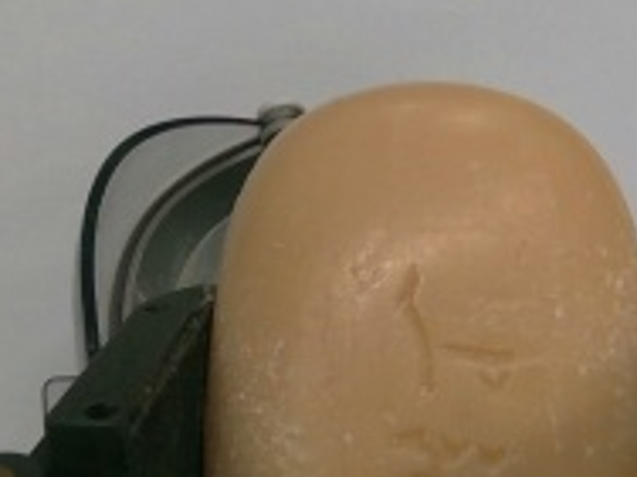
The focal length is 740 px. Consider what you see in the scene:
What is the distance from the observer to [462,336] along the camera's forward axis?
7.7 cm

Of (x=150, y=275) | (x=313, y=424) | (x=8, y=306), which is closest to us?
(x=313, y=424)

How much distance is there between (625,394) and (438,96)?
44 mm

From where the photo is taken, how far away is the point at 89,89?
8.32 inches

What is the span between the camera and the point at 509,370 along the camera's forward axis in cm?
7.6

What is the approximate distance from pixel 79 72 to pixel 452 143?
0.505 feet

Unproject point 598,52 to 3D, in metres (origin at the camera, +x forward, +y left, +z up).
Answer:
(0.219, -0.083, 0.055)

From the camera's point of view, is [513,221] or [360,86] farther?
[360,86]

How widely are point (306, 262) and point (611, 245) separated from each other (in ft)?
0.120

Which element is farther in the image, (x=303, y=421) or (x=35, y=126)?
(x=35, y=126)

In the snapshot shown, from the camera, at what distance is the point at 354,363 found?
7.7cm

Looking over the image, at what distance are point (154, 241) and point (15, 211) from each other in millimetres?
64

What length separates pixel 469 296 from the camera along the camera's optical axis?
79 mm

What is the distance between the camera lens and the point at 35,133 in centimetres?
20.3

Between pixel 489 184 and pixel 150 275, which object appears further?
pixel 150 275

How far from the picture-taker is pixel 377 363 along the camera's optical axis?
0.077 m

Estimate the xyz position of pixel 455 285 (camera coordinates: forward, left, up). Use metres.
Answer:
(0.079, -0.015, -0.005)

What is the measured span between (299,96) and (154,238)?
0.080m

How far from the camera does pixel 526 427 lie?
0.074 meters

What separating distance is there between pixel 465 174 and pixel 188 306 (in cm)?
3.8

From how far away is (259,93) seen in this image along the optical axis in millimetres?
211

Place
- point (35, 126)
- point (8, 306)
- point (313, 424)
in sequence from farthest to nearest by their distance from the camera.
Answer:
1. point (35, 126)
2. point (8, 306)
3. point (313, 424)

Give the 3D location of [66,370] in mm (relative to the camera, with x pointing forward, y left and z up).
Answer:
(170, 58, -31)
